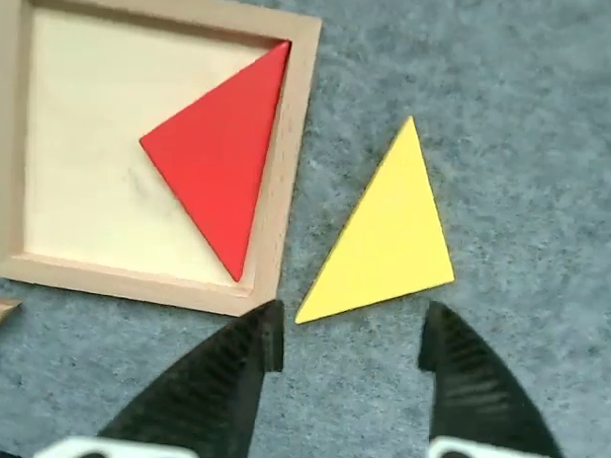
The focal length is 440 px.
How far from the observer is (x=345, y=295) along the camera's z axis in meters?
0.184

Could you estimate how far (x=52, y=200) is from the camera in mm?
191

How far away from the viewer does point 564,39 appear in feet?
0.554

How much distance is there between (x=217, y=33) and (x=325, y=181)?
70 millimetres

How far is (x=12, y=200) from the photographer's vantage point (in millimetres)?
186

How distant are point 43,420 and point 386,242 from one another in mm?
184

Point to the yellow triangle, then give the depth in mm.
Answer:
[386,236], 179 mm

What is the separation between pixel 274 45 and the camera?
0.171 m

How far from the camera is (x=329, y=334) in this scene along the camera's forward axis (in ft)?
0.651

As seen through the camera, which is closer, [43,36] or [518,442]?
[518,442]

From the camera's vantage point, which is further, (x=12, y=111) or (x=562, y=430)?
(x=562, y=430)

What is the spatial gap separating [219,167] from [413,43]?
8.9cm

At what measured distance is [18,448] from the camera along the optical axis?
8.66 inches

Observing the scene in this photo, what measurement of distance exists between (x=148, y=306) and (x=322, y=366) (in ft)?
0.270

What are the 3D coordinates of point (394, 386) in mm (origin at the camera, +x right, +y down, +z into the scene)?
(41, 72, 202)

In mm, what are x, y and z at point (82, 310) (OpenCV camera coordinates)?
(-100, 37, 202)

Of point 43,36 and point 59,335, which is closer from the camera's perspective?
point 43,36

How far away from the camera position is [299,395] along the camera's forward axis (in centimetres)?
20.5
